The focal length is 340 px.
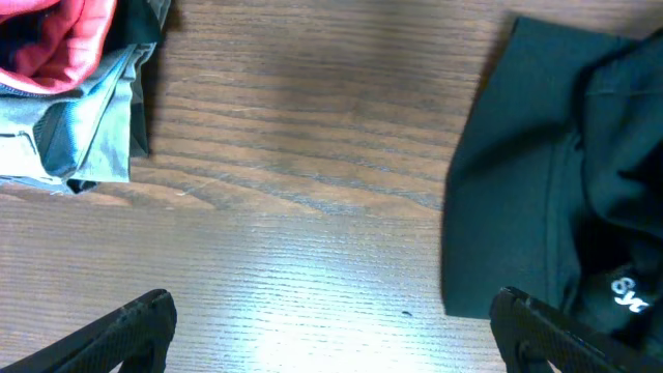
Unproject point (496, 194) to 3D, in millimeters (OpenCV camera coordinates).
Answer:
(100, 4, 207)

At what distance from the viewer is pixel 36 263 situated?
0.760ft

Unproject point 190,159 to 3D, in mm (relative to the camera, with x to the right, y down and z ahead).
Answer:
(-99, -19, 230)

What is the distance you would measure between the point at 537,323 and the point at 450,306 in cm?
15.7

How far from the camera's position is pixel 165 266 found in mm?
230

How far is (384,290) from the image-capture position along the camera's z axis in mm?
228

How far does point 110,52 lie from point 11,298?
7.38 inches

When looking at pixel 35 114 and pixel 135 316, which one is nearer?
pixel 135 316

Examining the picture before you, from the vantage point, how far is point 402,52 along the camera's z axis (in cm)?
22.8

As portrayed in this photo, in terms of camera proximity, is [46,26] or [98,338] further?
[46,26]

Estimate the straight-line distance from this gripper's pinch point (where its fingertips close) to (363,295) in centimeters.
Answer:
14.0

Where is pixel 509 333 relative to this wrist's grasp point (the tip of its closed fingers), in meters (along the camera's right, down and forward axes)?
(0.046, 0.004, -0.010)

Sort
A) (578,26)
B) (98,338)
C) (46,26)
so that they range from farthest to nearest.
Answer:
(578,26)
(46,26)
(98,338)

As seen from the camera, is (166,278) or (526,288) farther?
(166,278)

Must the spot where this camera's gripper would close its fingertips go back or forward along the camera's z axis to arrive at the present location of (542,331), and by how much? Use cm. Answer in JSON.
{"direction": "back", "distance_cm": 2.2}

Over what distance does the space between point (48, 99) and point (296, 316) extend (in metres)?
0.185

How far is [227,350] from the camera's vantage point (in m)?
0.229

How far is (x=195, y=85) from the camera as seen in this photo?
23.1 centimetres

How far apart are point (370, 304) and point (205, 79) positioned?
0.191 metres

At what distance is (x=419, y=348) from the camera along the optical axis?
0.746 ft

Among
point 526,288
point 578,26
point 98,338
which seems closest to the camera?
point 98,338

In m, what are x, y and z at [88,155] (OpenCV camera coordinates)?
(-0.140, -0.018, 0.189)

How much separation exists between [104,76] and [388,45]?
17.4 centimetres

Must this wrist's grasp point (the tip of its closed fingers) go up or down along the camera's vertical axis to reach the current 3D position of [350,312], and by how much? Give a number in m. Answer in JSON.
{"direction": "down", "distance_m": 0.051}

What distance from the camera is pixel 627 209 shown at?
0.615 feet

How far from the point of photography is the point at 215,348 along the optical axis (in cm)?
23.0
